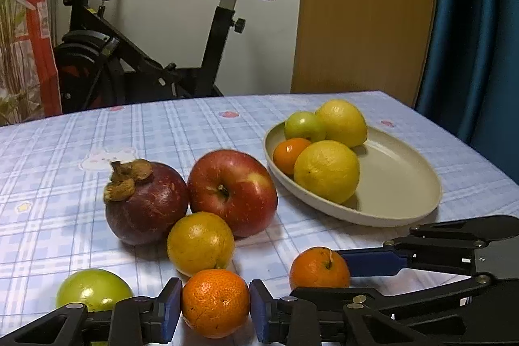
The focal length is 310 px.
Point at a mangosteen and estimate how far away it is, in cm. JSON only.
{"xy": [146, 203], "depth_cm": 19.4}
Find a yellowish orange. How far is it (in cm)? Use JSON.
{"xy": [199, 243], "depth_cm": 18.4}
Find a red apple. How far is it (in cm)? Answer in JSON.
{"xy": [233, 191], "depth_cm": 20.6}
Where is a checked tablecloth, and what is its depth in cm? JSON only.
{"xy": [16, 215], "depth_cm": 25.2}
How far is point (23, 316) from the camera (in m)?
0.173
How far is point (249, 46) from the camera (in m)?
1.133
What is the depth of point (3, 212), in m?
0.256
